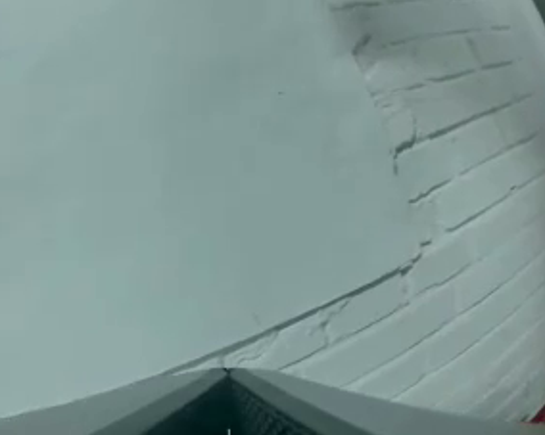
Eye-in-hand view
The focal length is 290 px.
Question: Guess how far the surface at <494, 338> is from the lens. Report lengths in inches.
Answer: Its depth is about 15.8 in.

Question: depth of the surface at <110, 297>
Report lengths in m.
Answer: Maybe 0.264 m.

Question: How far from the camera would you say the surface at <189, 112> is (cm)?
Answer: It's about 27.7 cm away.

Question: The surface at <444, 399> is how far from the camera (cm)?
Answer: Estimated at 38.3 cm.

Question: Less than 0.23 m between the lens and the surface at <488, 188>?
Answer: No

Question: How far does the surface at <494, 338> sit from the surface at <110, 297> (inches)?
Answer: That's roughly 22.2 in.

